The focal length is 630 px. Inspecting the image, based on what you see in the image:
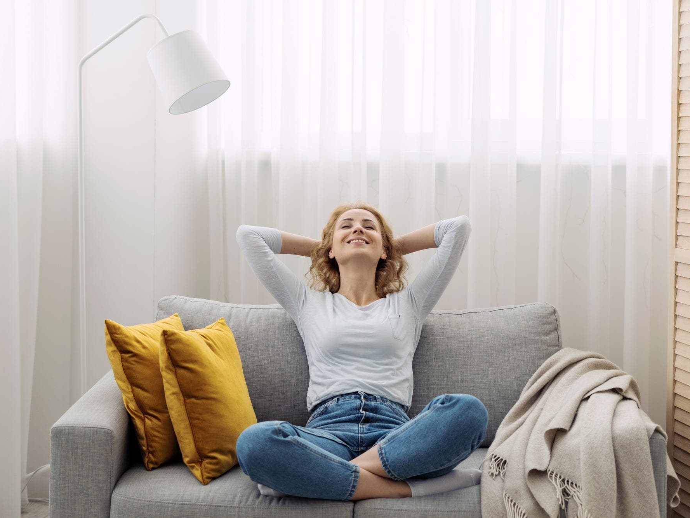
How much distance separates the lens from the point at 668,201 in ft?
7.98

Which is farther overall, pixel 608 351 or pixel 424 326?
pixel 608 351

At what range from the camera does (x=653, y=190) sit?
7.98 ft

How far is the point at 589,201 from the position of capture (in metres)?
2.46

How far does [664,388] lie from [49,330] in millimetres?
2382

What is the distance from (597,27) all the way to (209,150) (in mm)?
1550

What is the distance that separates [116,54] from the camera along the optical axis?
2324mm

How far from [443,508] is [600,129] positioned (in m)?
1.60

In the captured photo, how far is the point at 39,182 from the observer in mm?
2227

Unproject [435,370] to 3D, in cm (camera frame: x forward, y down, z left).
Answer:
(195, 34, -28)

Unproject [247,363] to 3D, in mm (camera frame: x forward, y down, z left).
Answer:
(1959, 324, 301)

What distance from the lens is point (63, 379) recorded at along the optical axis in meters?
2.42

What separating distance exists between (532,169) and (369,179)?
64cm

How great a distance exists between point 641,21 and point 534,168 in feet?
2.16

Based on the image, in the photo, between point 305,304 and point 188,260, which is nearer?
point 305,304

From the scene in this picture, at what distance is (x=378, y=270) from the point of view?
2.11 metres

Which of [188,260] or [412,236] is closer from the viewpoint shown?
[412,236]

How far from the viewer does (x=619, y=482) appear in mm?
1425

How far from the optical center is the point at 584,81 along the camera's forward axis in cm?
240

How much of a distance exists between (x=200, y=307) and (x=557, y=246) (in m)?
1.35

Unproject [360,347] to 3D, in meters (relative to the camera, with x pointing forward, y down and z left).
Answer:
(1.86, 0.26, -0.05)
